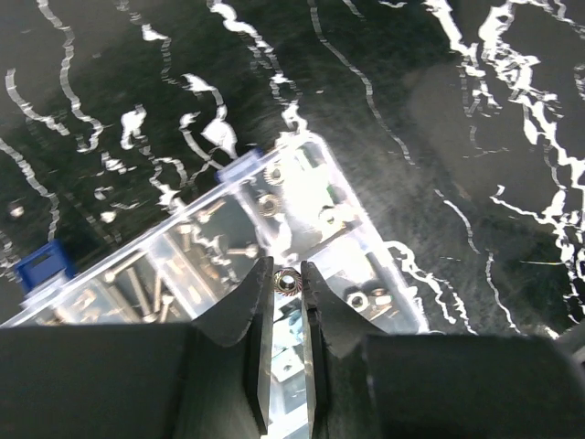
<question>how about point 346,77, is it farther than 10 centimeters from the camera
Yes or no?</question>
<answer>yes</answer>
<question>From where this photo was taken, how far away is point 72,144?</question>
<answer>19.4 centimeters</answer>
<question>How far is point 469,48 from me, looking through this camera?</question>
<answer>20.8 centimeters</answer>
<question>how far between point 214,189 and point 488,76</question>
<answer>17.8 centimeters</answer>
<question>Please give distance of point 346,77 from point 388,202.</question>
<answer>7.8 centimeters</answer>
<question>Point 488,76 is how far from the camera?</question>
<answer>21.3 centimeters</answer>
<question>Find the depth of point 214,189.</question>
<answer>20.8 centimeters</answer>
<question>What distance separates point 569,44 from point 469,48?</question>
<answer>6.4 centimeters</answer>
